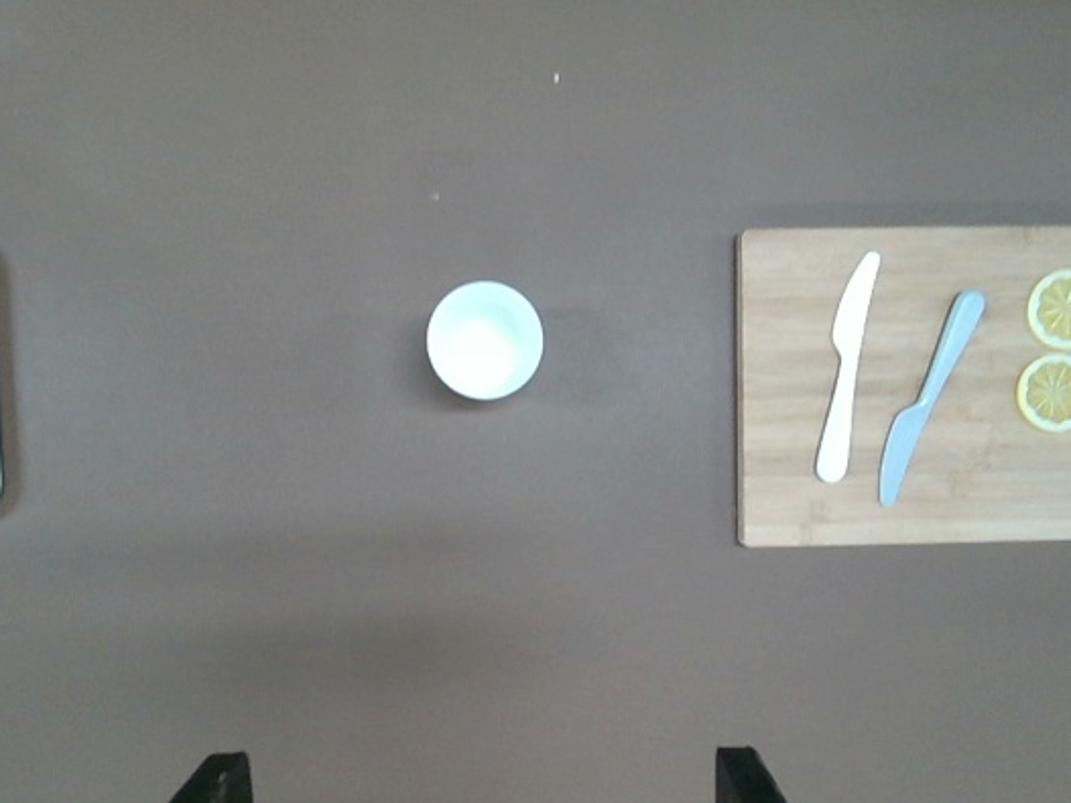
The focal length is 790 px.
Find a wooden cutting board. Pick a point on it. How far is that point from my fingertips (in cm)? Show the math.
Where the fingertips would meet: pixel (483, 763), depth ≈ 16.4 cm
Wooden cutting board: pixel (988, 478), depth ≈ 59.5 cm
Ahead = object depth − fingertip depth = 59.5 − 16.4 = 43.1 cm
Right of the fingertips ≈ 35.7 cm
Down from the fingertips ≈ -5.8 cm
Total distance = √(ahead² + right² + down²) = √(43.1² + 35.7² + (-5.8)²) = 56.3 cm
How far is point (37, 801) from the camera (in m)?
0.614
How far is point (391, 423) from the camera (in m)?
0.603
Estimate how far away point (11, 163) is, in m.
0.588
